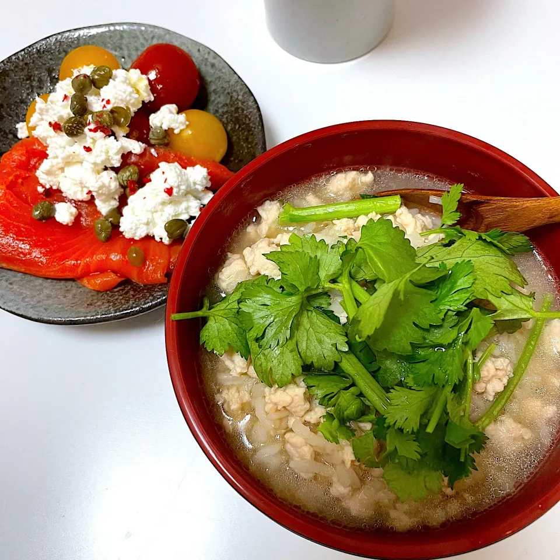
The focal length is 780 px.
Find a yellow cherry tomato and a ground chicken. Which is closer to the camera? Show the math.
Yellow cherry tomato: at (86, 60), depth ≈ 28.3 cm
Ground chicken: at (414, 226), depth ≈ 23.2 cm
Compare the depths: 23.2 < 28.3
Answer: ground chicken
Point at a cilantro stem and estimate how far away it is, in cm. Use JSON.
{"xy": [518, 368], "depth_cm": 22.3}
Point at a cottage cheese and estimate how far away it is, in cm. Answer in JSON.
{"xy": [90, 145], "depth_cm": 26.9}
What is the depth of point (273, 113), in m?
0.300
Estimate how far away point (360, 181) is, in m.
0.252
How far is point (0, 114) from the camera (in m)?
0.294
